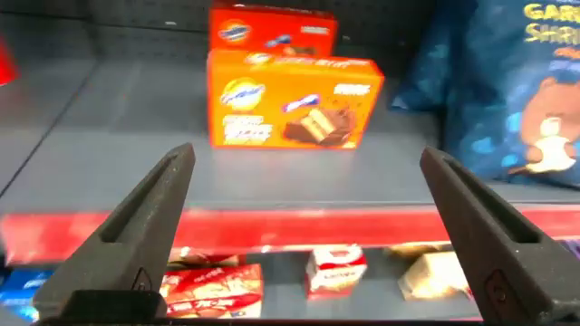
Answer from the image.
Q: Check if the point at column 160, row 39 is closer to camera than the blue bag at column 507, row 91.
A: No
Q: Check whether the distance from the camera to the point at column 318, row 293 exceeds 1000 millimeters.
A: No
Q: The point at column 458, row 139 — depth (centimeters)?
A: Around 35.0 centimeters
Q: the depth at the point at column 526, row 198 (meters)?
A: Around 0.330 meters
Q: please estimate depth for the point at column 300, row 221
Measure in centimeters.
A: Around 29.3 centimeters
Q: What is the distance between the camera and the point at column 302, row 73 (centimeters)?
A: Around 28.8 centimeters
